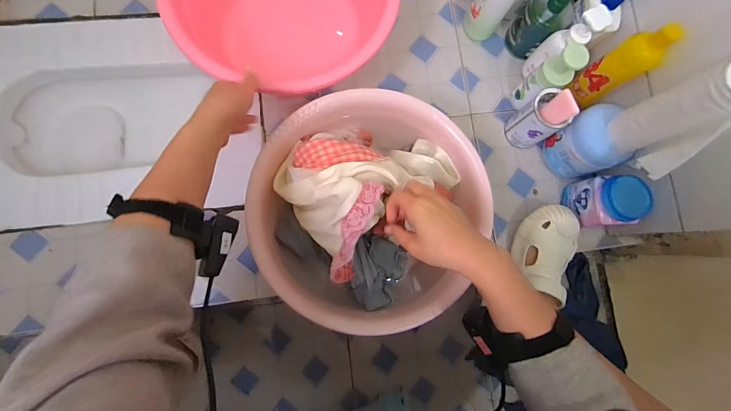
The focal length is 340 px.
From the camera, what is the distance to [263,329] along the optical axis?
0.729 meters

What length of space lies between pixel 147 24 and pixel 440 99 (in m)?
0.592

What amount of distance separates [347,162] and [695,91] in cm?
43.4

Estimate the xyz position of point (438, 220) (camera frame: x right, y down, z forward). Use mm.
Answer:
(83, 17, 386)

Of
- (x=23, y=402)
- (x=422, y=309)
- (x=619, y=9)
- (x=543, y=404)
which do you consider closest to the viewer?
(x=23, y=402)

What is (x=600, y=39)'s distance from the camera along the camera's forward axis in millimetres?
606

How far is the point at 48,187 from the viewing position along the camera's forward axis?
623mm

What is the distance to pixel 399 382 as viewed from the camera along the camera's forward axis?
72.5cm

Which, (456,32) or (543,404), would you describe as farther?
(456,32)

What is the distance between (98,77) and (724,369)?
2.008 m

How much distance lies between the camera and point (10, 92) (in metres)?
0.618

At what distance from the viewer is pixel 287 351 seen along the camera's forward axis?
73.1 cm

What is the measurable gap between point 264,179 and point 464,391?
0.619 meters

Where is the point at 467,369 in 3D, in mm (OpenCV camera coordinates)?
(224, 358, 736)

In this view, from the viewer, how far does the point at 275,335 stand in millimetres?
733

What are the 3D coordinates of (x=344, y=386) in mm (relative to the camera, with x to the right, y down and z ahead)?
(-44, 387, 720)

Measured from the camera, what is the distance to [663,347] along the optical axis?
4.352 feet

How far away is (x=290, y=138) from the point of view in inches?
20.70

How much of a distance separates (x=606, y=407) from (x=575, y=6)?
0.630 metres

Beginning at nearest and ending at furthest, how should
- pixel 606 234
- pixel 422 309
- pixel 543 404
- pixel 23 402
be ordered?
1. pixel 23 402
2. pixel 543 404
3. pixel 422 309
4. pixel 606 234

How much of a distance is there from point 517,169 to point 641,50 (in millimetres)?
252

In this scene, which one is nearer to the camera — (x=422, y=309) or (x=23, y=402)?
(x=23, y=402)

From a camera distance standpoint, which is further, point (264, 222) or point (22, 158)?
point (22, 158)
